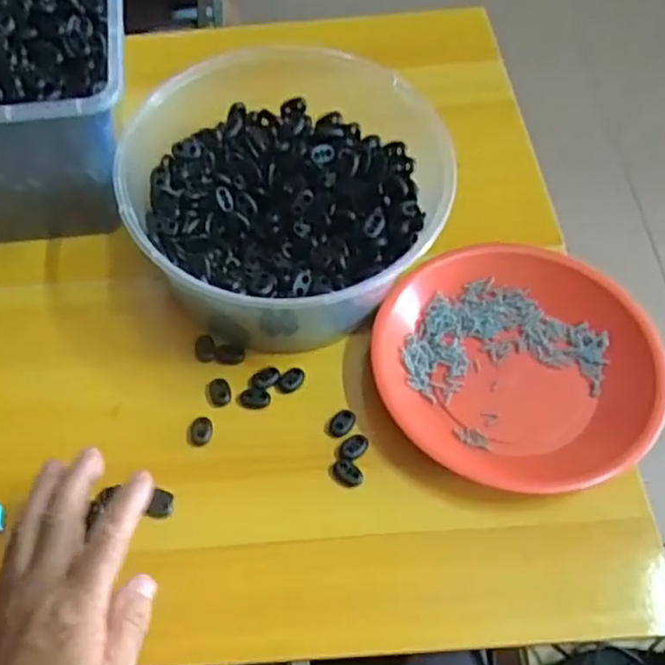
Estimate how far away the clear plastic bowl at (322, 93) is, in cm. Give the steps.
Opposite edges: (114, 189), (457, 189)
Physical size ≈ 25.2 cm
Apparent size = 457 − 114 = 343 px
Focal length ≈ 700 px
Distance from the camera = focal length × physical size / apparent size = 700 × 25.2 / 343 = 51.4 cm
